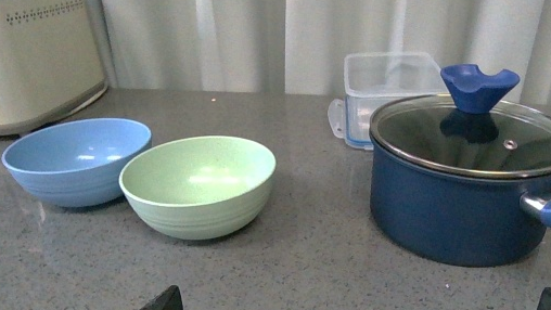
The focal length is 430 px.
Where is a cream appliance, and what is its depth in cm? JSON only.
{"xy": [35, 61], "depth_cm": 58.9}
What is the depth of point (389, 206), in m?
0.372
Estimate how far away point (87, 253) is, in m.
0.375
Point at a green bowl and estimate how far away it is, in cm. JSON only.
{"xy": [199, 188], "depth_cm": 44.3}
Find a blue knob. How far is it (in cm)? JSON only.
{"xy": [475, 92], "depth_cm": 33.6}
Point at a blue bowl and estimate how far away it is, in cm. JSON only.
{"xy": [59, 179], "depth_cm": 38.5}
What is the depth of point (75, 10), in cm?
67.1
